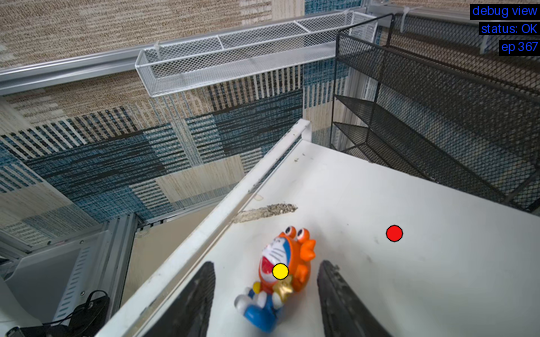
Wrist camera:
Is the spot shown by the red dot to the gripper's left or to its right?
Right.
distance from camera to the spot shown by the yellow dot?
9.3 centimetres.
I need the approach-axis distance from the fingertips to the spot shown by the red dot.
3.1 centimetres.
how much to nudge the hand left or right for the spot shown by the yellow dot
0.8 centimetres right.
